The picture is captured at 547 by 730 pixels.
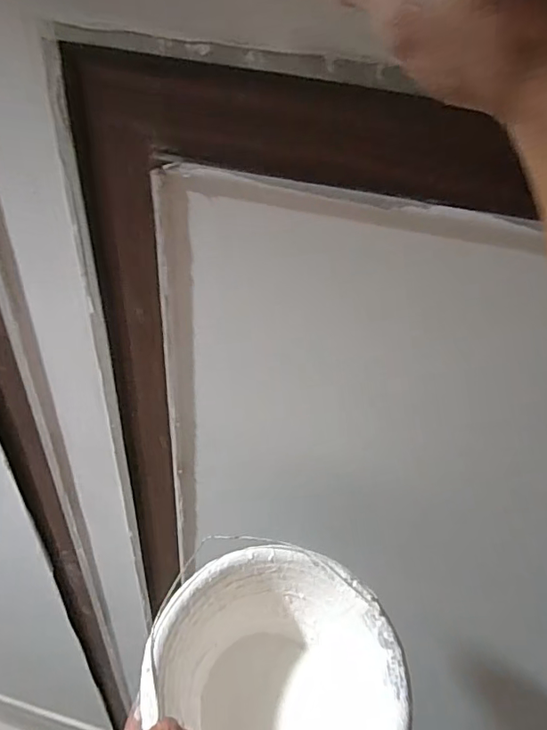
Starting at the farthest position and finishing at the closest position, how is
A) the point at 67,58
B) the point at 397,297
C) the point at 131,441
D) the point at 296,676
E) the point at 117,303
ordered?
the point at 397,297
the point at 131,441
the point at 296,676
the point at 117,303
the point at 67,58

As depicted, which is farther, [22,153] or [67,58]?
[22,153]

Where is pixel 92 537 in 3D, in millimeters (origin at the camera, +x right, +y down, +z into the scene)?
(-326, 309, 885)

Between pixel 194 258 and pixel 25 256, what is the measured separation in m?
0.202

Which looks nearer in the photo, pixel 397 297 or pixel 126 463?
pixel 126 463

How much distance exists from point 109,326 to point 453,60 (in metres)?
0.438

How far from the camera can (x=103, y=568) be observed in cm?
94.8

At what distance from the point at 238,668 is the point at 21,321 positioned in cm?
49.7

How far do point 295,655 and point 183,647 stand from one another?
18.5 centimetres

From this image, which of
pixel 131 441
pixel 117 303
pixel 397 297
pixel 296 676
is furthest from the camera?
pixel 397 297

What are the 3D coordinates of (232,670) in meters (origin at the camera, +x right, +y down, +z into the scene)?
(-0.051, 0.379, 0.608)

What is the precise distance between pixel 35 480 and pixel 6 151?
21.05 inches

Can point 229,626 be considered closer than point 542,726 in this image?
Yes

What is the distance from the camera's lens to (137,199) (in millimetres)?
482

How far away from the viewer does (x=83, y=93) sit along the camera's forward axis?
16.27 inches

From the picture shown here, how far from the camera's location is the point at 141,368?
0.601 meters

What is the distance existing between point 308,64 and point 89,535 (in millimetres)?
817

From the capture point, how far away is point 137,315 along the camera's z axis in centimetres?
55.2

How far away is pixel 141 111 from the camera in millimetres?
431

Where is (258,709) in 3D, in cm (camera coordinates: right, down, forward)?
(-1.8, 40.8, 57.9)

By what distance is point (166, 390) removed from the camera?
1.945 feet

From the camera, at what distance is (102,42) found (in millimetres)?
382

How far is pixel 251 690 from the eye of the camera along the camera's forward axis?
59.5 centimetres
